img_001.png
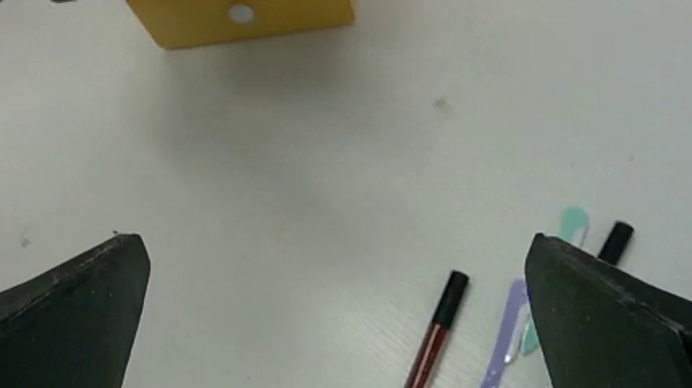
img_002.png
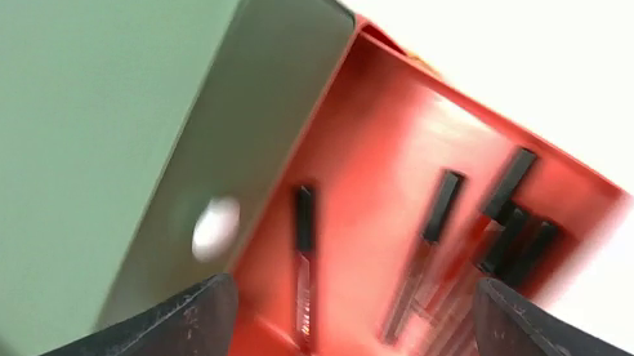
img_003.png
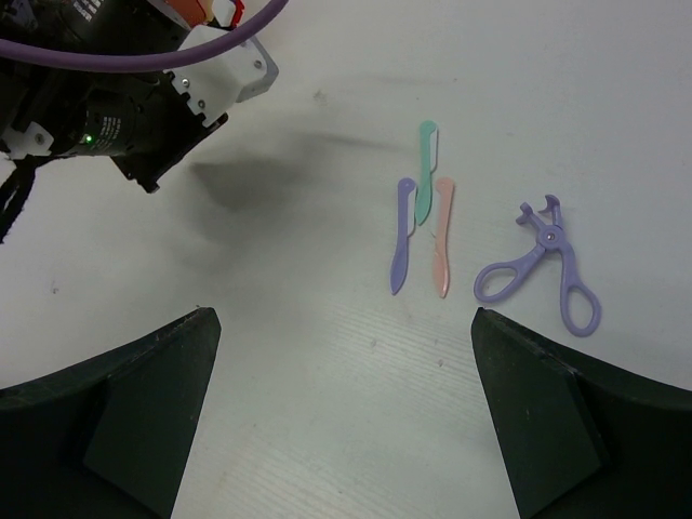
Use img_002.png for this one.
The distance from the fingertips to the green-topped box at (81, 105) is 11 centimeters.
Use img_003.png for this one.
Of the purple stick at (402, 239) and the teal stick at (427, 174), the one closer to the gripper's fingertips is the purple stick.
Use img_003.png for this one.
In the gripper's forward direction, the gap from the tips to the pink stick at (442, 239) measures 15 centimeters.
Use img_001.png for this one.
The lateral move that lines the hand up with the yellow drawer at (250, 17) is 7 centimeters to the left.
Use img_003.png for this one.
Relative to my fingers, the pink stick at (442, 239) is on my right.
